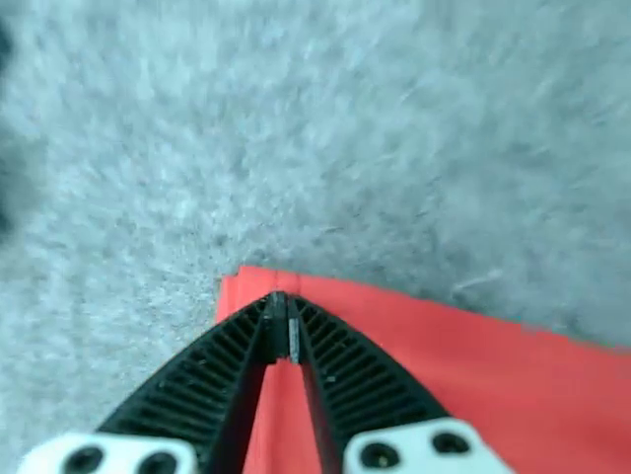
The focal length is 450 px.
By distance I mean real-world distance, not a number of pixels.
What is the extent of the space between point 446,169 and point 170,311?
10.6cm

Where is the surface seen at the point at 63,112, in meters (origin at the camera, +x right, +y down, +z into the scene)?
(-0.074, -0.037, 0.139)

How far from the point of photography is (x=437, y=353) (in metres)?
0.139

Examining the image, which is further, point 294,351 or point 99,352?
point 99,352

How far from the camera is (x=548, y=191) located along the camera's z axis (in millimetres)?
149

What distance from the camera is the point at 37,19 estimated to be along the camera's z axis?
0.132 meters

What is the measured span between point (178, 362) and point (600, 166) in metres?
0.142

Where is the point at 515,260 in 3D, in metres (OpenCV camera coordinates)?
(0.073, 0.010, 0.154)

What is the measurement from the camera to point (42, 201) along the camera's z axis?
0.481 ft

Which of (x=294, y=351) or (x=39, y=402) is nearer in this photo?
(x=294, y=351)

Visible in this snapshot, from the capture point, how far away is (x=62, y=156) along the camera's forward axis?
0.468ft

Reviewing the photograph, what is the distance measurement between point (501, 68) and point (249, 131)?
81 millimetres

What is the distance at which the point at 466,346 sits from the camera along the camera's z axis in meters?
0.140

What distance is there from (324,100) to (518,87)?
6.1cm

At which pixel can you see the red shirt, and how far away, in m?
(414,355), 0.139 m

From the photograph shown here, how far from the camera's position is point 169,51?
0.443ft

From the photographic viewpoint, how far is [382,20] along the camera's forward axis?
137mm
